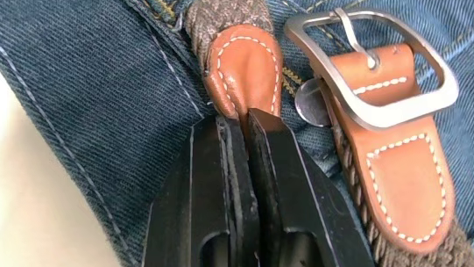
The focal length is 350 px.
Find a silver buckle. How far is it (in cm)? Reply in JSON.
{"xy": [376, 118], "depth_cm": 9.2}
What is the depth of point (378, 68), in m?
0.103
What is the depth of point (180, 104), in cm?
9.9
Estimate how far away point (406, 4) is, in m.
0.125
